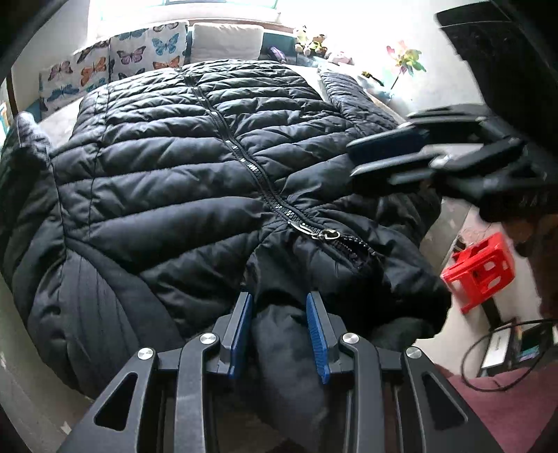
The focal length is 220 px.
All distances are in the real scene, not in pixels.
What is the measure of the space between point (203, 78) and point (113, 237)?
386mm

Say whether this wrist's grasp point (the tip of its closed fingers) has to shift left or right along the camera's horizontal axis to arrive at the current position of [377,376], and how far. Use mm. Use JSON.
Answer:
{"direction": "right", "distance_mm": 32}

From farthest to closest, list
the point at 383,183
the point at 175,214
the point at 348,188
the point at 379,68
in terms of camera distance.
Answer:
the point at 379,68 → the point at 348,188 → the point at 175,214 → the point at 383,183

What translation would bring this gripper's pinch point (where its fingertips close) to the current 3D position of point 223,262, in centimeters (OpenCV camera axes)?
(-4.4, -1.7, 3.3)

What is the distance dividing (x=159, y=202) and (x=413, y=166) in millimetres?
200

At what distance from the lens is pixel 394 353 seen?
0.07 metres

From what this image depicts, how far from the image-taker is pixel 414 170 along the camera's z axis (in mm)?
102

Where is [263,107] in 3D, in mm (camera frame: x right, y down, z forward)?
(-29, -214, 300)

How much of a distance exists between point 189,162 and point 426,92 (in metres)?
1.93

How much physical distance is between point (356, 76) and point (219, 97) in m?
1.60

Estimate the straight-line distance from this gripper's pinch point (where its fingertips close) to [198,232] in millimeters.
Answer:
87

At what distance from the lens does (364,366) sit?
6.0cm

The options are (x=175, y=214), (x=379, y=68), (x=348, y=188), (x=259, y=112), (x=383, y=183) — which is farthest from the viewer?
(x=379, y=68)

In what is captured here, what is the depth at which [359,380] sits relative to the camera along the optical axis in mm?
55

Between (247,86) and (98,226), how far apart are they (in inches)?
14.29

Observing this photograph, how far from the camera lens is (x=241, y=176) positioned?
212 mm

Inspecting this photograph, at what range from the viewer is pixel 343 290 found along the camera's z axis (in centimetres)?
14.7

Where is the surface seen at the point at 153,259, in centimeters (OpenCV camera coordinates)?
(-10.2, 1.5, 15.0)

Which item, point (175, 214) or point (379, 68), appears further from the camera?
point (379, 68)

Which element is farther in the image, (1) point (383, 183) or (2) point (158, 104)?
(2) point (158, 104)

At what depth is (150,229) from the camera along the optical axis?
15.4cm

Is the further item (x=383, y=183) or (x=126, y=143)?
(x=126, y=143)

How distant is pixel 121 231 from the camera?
0.477 ft

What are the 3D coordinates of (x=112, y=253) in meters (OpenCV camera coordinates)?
(-0.139, 0.011, 0.137)

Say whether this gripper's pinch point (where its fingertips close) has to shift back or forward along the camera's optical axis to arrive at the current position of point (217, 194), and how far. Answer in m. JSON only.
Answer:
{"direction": "forward", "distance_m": 0.068}

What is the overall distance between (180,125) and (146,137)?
4.7 cm

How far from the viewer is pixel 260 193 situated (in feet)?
0.69
